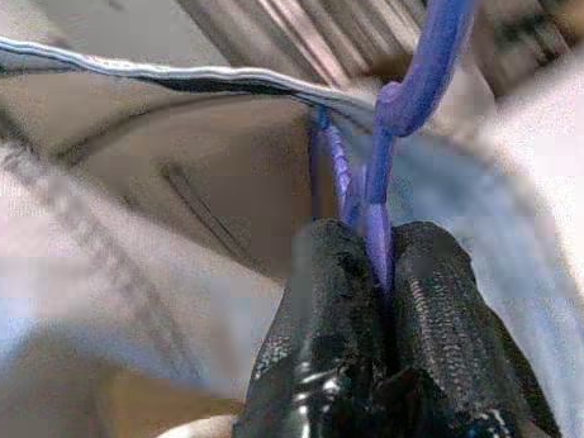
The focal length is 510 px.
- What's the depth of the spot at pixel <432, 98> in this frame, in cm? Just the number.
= 7.1
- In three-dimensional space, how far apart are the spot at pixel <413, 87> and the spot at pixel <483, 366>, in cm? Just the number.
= 3.8
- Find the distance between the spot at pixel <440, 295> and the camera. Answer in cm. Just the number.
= 6.8
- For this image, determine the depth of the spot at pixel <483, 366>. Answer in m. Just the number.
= 0.060
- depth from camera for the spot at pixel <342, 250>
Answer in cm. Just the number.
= 7.8
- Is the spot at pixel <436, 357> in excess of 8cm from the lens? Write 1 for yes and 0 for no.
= 0
